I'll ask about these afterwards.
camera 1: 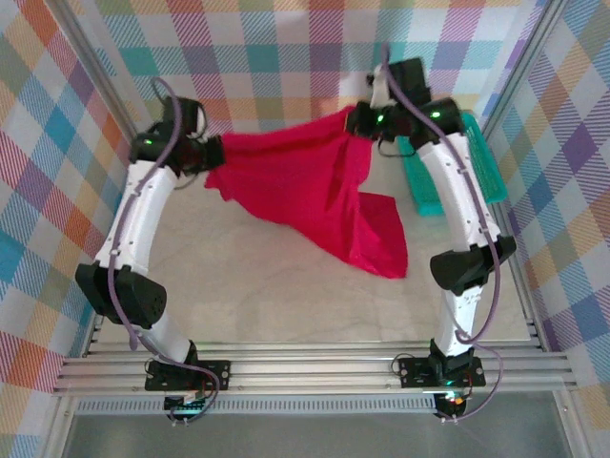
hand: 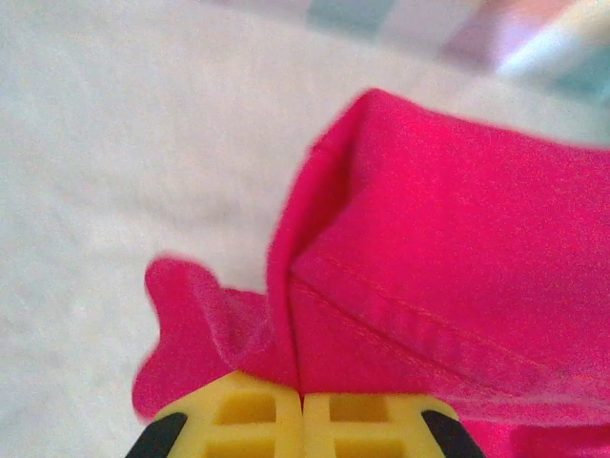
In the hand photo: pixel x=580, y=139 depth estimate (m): 0.513
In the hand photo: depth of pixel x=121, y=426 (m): 0.316
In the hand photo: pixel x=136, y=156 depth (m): 0.362
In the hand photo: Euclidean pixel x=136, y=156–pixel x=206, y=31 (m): 0.163
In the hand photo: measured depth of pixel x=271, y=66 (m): 0.417
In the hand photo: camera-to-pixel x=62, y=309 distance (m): 0.322
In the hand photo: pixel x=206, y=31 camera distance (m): 0.407
